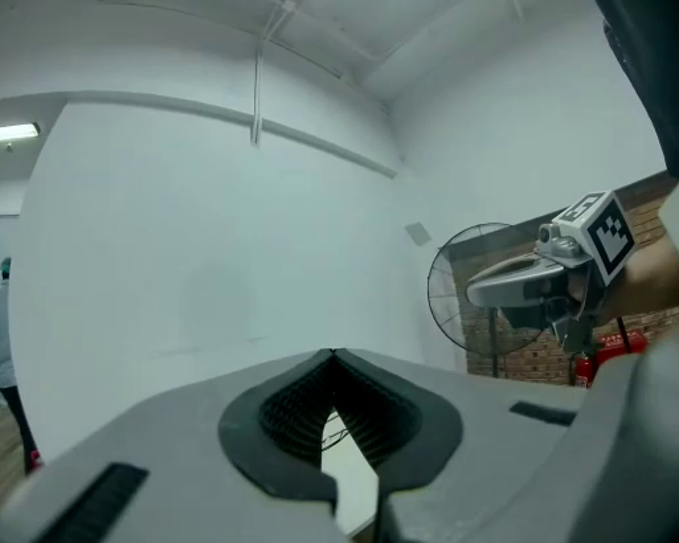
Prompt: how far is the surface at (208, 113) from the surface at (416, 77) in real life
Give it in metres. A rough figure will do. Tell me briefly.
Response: From the surface at (416, 77) to the surface at (208, 113) it is 2.08 metres.

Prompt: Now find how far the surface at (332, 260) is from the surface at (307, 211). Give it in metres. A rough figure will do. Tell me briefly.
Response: As the crow flies, the surface at (307, 211) to the surface at (332, 260) is 0.30 metres.

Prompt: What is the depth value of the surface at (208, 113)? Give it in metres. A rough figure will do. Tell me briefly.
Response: The surface at (208, 113) has a depth from the camera of 0.71 metres.

